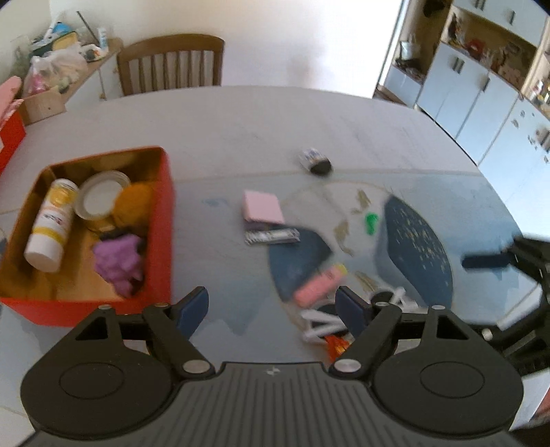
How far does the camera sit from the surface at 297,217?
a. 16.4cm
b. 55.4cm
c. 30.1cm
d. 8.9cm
c
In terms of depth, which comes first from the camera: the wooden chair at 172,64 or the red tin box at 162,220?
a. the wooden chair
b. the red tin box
b
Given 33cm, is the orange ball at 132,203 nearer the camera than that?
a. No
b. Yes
b
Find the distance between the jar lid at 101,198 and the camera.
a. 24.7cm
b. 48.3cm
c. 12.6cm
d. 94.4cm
a
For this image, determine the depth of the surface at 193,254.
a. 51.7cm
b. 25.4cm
b
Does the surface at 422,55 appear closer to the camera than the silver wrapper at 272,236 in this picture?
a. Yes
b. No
b
